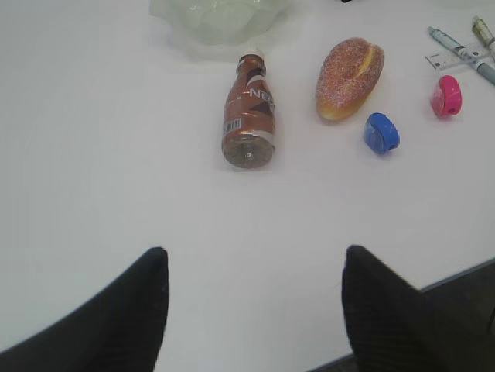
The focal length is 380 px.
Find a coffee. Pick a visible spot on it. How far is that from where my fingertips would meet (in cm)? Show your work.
Where the fingertips would meet: pixel (255, 274), depth ≈ 12.0 cm
Coffee: pixel (249, 124), depth ≈ 39.0 cm
Ahead = object depth - fingertip depth = 39.0 - 12.0 = 27.0 cm
Right of the fingertips ≈ -0.1 cm
Down from the fingertips ≈ -8.2 cm
Distance = √(ahead² + right² + down²) = √(27.0² + (-0.1)² + (-8.2)²) = 28.2 cm
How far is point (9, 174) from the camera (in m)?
0.48
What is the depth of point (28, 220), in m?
0.43
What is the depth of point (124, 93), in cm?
53.7
